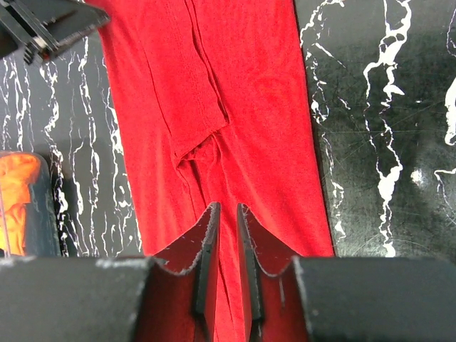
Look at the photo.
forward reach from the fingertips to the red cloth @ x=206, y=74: 17.4 cm
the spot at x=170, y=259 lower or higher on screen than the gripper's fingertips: Lower
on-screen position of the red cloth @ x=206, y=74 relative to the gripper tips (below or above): Above
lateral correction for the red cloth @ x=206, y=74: Left
